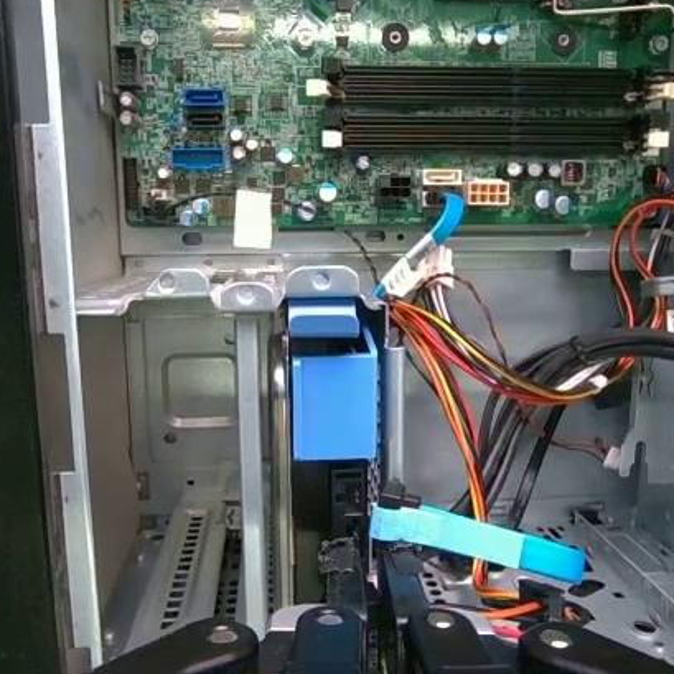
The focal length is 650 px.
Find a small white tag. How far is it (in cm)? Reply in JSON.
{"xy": [254, 223], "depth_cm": 24.2}
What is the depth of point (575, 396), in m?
0.264
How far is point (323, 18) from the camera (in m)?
0.286
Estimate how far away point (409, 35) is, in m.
0.289
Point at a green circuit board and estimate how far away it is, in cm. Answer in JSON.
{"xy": [224, 10], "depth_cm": 28.2}
